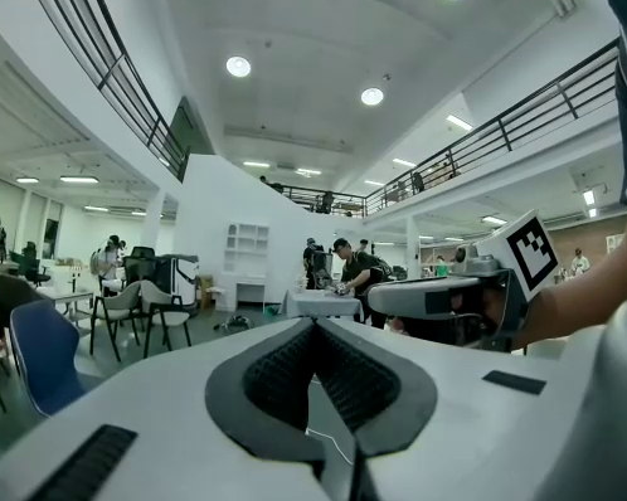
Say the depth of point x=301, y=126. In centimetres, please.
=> 686.3 centimetres
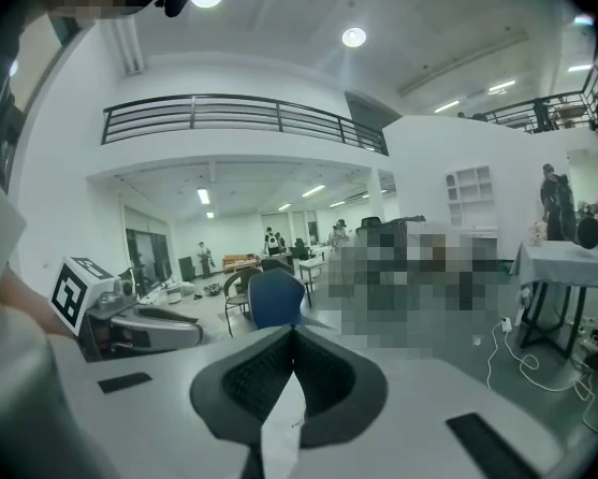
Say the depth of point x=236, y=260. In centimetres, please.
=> 684.7 centimetres
